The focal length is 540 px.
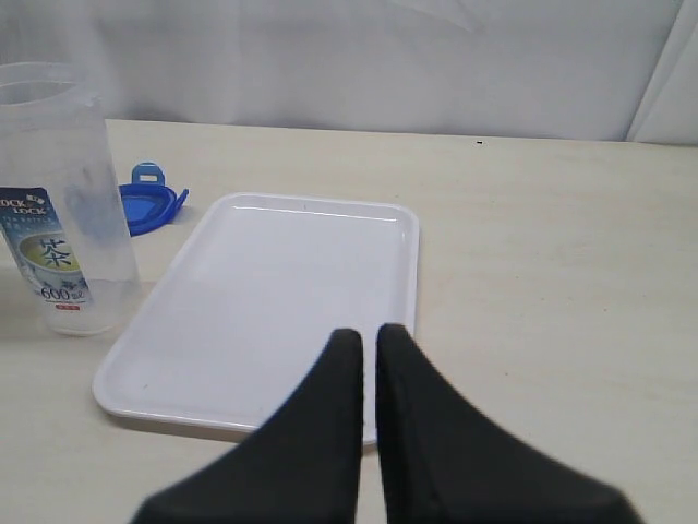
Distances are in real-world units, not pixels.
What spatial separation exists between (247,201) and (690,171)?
509 millimetres

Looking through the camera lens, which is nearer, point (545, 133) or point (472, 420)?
point (472, 420)

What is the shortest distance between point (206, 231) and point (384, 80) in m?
0.315

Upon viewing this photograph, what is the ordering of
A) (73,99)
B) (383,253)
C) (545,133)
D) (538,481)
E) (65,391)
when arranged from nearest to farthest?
(538,481), (73,99), (65,391), (383,253), (545,133)

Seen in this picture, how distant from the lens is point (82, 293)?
364mm

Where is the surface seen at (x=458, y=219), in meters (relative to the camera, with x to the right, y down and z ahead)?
(0.109, -0.020, 0.528)

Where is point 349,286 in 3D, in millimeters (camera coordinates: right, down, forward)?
(2, 37, 433)

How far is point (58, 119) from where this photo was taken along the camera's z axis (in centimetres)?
29.5

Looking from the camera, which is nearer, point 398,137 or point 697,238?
point 697,238

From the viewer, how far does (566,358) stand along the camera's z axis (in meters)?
0.375

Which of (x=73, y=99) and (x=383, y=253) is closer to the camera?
(x=73, y=99)

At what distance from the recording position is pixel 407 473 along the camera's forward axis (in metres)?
0.067

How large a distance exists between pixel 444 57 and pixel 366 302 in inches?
14.40

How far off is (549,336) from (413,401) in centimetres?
34.1

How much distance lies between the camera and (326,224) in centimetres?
51.2

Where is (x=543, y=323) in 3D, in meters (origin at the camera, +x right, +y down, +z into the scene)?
(0.147, 0.062, 0.404)

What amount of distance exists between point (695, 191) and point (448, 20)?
1.080 ft

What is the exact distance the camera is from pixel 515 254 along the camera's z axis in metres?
0.479

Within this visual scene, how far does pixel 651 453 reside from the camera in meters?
0.314

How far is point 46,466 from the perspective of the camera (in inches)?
11.78

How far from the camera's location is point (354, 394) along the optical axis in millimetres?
86

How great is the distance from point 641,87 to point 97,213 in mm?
611

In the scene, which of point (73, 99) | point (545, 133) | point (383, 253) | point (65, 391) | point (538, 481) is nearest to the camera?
point (538, 481)
